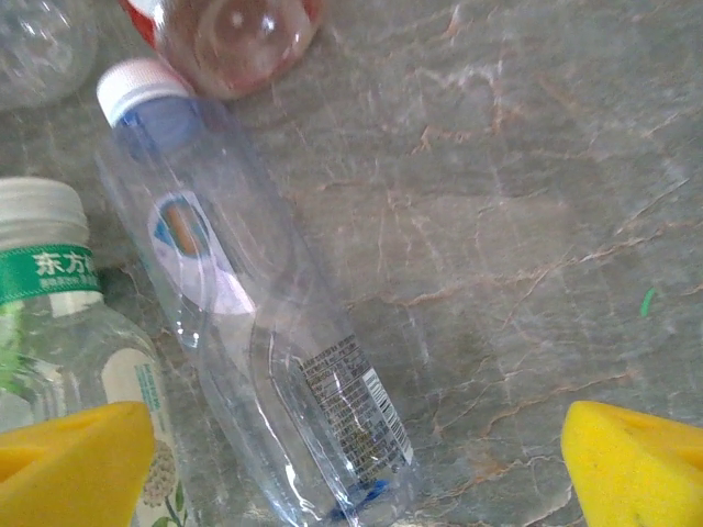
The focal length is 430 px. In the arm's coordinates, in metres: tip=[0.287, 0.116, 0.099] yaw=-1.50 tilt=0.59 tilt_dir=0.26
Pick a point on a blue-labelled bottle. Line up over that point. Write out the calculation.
Blue-labelled bottle: at (299, 400)
Spot straight below the gripper: (377, 381)
Offset right in the image ≈ -0.024 m
Offset up in the image ≈ -0.005 m
Image right, in the arm's axes = (cos(yaw), sin(yaw)) = (cos(-1.50), sin(-1.50)) = (0.071, -0.997)
Image up, in the arm's axes = (-sin(yaw), cos(yaw)) = (0.997, 0.071)
Move = offset right · image right + offset up · image up = -0.024 · (0.071, -0.997) + (-0.005) · (0.997, 0.071) = (-0.007, 0.024) m
Target = tip + move = (0.287, 0.116) + (-0.007, 0.024) = (0.280, 0.140) m
Length of the move = √((-0.007)² + 0.024²) = 0.025 m
Lined up before moving (within 0.02 m)? 0.025 ≥ 0.02, so no
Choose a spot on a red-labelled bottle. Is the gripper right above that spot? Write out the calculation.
Red-labelled bottle: at (231, 46)
Spot straight below the gripper: (377, 381)
Offset right in the image ≈ -0.055 m
Offset up in the image ≈ 0.125 m
Image right, in the arm's axes = (cos(yaw), sin(yaw)) = (cos(-1.50), sin(-1.50)) = (0.071, -0.997)
Image up, in the arm's axes = (-sin(yaw), cos(yaw)) = (0.997, 0.071)
Move = offset right · image right + offset up · image up = -0.055 · (0.071, -0.997) + 0.125 · (0.997, 0.071) = (0.121, 0.064) m
Target = tip + move = (0.287, 0.116) + (0.121, 0.064) = (0.408, 0.180) m
Length of the move = √(0.121² + 0.064²) = 0.137 m
Lined up (within 0.02 m)? 0.137 ≥ 0.02, so no
